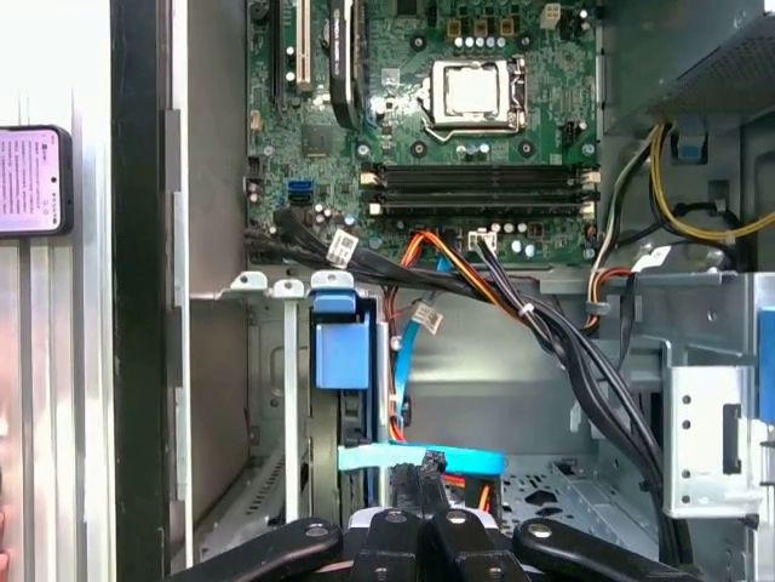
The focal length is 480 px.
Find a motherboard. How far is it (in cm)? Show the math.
Location: (405, 118)
Edge pixels: (248, 132), (596, 132)
Span in the image = 596 − 248 = 348 px
Actual span ≈ 24.5 cm
Depth = focal length × actual span ÷ span in the image = 480 × 24.5 ÷ 348 = 33.8 cm
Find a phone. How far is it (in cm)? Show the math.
Location: (36, 152)
Edge pixels: (36, 126), (36, 235)
Span in the image = 235 − 126 = 109 px
Actual span ≈ 7.8 cm
Depth = focal length × actual span ÷ span in the image = 480 × 7.8 ÷ 109 = 34.3 cm
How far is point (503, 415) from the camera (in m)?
0.356
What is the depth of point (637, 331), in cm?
28.3
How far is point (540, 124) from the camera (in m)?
0.336
